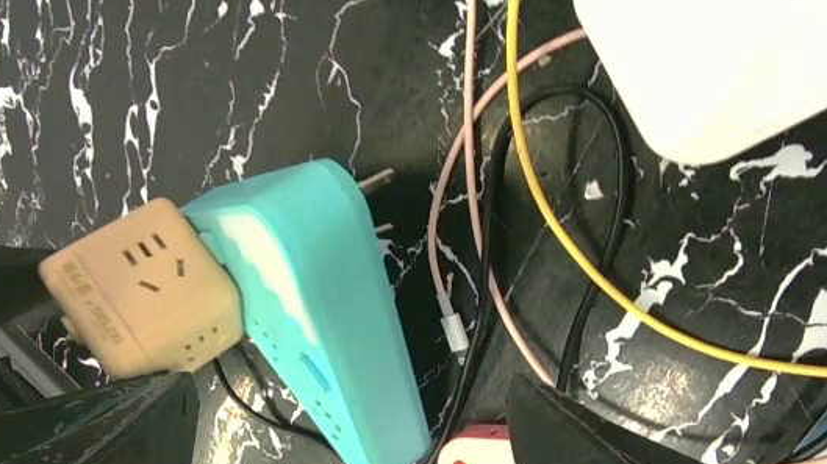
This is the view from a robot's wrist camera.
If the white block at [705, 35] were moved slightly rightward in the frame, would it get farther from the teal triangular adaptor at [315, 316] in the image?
Yes
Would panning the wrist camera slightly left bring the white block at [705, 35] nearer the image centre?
No
